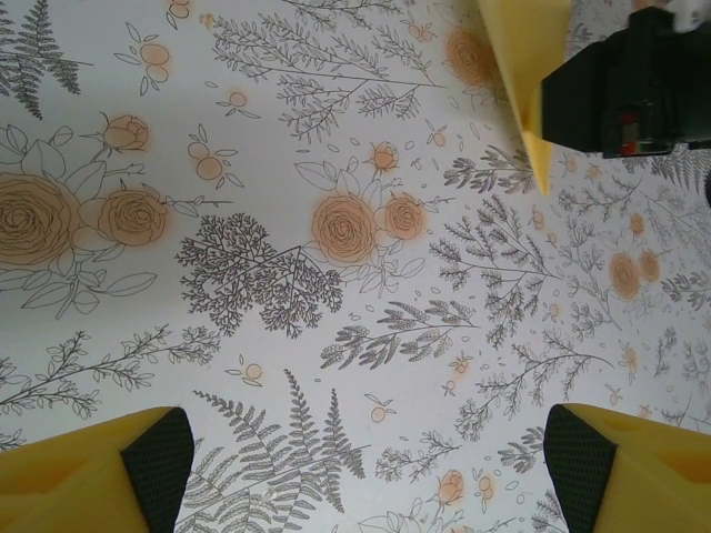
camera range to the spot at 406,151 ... 27 centimetres.
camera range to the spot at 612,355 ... 34 centimetres.
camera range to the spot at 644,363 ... 36 centimetres.
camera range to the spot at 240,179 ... 22 centimetres.
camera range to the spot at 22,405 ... 17 centimetres.
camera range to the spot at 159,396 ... 19 centimetres.
